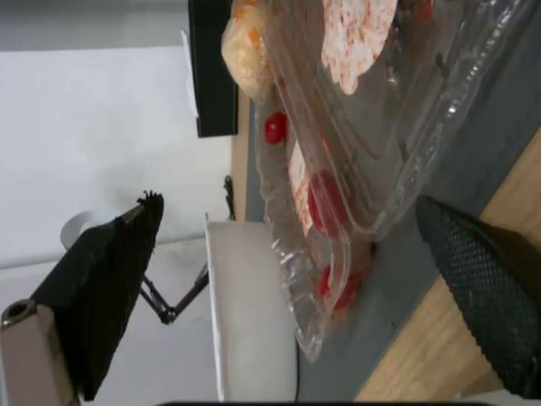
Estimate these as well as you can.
1. If you stretched a string from the spot at pixel column 524, row 199 straight to the spot at pixel column 375, row 275, how long would it be?
9.5 centimetres
2. If I'm looking through this camera, how far away is the spot at pixel column 375, row 275?
18.0 centimetres
3. farther from camera: the spot at pixel column 524, row 199 or the spot at pixel column 0, row 2?
The spot at pixel column 0, row 2
4. Checking: how far is the spot at pixel column 395, row 284 from my camera right now?
16.2 centimetres
5. Need to know the nearer one: the spot at pixel column 495, row 320 or the spot at pixel column 35, row 43.
The spot at pixel column 495, row 320
6. Can you estimate how far the spot at pixel column 395, row 284 is from the spot at pixel column 282, row 250?
10.8 centimetres
7. What is the distance between the camera and the spot at pixel column 282, row 250?
25.4 centimetres
